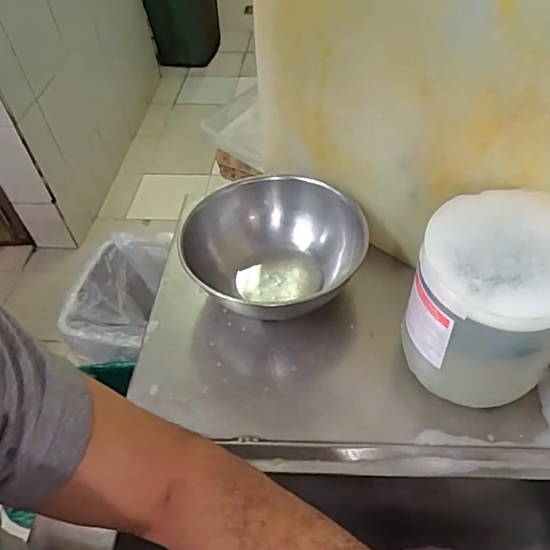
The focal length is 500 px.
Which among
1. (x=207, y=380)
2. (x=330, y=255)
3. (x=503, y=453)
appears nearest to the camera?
(x=503, y=453)

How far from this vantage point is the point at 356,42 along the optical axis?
22.13 inches

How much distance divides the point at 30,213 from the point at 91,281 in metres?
0.95

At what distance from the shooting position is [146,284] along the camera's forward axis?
1207mm

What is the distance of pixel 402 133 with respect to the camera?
0.53 m

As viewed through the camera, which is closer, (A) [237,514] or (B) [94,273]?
(A) [237,514]

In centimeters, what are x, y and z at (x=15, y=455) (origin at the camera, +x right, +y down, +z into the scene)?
(-13.1, 9.1, 25.5)

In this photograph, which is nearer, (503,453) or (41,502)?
(41,502)

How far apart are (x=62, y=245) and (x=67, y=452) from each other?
1.97 meters

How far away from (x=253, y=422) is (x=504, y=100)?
39.1cm

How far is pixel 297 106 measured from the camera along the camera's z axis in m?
0.67

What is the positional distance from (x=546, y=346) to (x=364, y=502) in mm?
254

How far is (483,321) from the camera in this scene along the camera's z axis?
1.291 feet

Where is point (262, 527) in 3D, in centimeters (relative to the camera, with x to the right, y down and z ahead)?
(-0.8, 16.8, 32.8)

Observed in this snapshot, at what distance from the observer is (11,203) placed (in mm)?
1910

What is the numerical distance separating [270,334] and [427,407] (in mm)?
195

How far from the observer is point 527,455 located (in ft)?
1.56

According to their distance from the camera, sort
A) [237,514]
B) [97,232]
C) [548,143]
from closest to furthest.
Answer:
[237,514] → [548,143] → [97,232]

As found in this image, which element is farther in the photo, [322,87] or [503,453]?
[322,87]

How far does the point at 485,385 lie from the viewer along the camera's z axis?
0.47m

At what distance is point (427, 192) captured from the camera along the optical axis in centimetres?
55.9

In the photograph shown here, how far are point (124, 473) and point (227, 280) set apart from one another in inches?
14.09

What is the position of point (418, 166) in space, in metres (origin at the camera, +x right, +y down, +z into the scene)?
(0.157, -0.118, 0.542)
